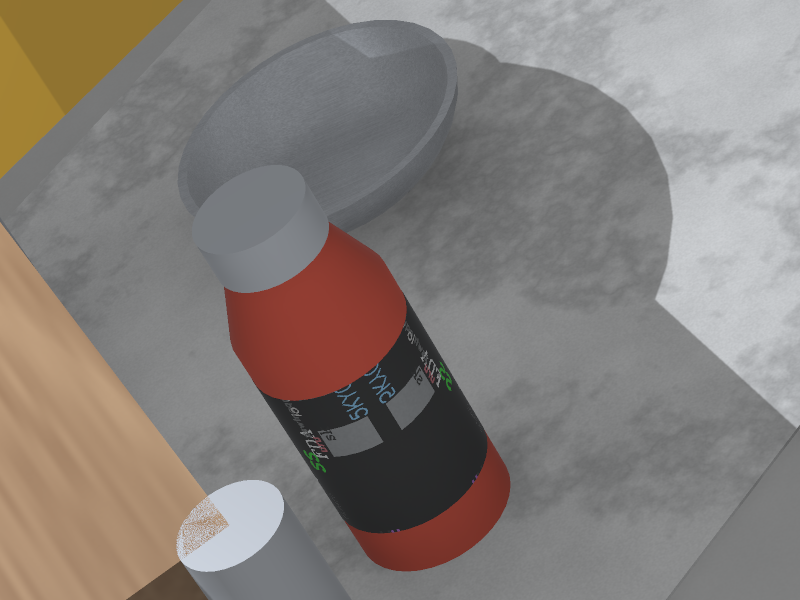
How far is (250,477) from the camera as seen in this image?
85.5 cm

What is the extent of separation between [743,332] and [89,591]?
0.387m

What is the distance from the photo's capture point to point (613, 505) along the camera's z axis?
78.7 cm

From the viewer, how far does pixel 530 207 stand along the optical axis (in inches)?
34.95

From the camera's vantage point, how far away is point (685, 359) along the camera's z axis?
0.814 meters

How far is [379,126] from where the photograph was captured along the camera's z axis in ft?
3.085

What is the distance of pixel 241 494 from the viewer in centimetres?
45.1

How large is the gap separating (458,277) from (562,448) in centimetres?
8.6

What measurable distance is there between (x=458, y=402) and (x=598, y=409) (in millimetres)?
45

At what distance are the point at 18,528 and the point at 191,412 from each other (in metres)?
0.419

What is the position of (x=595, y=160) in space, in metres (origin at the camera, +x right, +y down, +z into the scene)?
(0.055, -0.039, 0.890)

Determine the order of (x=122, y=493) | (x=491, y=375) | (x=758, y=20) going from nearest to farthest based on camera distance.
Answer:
1. (x=122, y=493)
2. (x=491, y=375)
3. (x=758, y=20)

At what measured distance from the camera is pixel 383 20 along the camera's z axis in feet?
3.097

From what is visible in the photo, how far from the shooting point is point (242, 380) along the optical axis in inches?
34.94

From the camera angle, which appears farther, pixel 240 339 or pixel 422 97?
pixel 422 97

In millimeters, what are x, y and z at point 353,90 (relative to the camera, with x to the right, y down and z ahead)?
(-14, -63, 952)

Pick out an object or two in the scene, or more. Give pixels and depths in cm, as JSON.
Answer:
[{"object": "bottle", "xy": [350, 373], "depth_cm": 75.8}]
